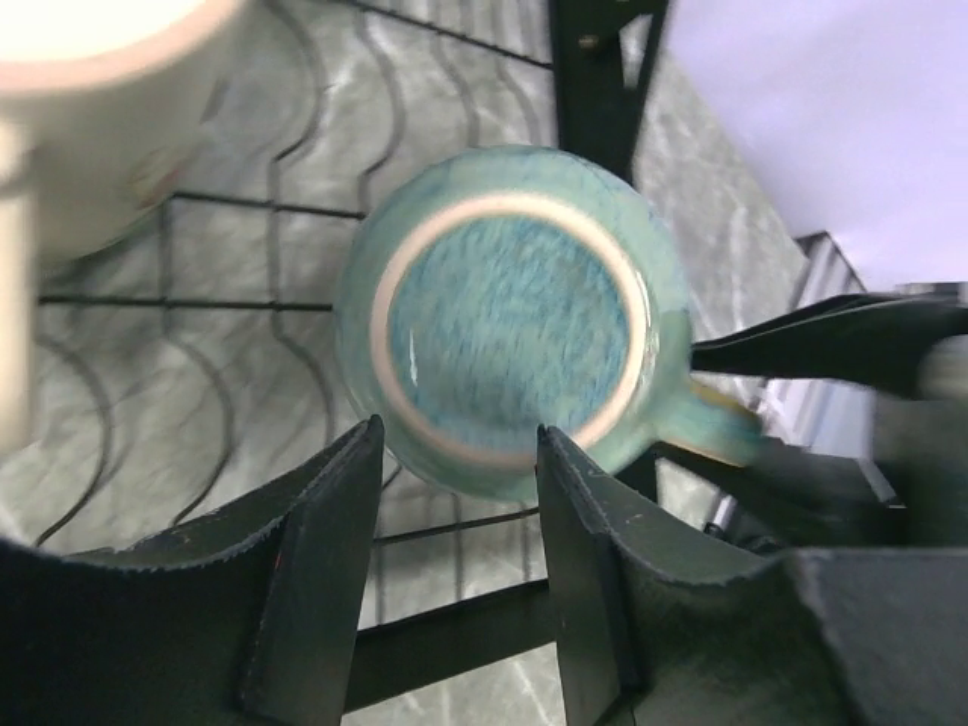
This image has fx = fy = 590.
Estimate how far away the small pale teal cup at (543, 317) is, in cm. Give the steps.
Physical span ≈ 10.0 cm
Endpoints: (338, 352), (687, 294)
Span in the image = sqrt((687 - 338)^2 + (352 - 294)^2) = 354 px
Depth = focal length * physical span / span in the image = 590 * 10.0 / 354 = 16.7 cm
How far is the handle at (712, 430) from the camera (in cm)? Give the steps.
Physical span ≈ 2.0 cm
Endpoints: (701, 454), (728, 397)
Span in the image = sqrt((728 - 701)^2 + (454 - 397)^2) = 63 px
Depth = focal length * physical span / span in the image = 590 * 2.0 / 63 = 18.7 cm
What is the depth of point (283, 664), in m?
0.08
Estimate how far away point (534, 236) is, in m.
0.16
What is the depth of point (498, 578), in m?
0.28
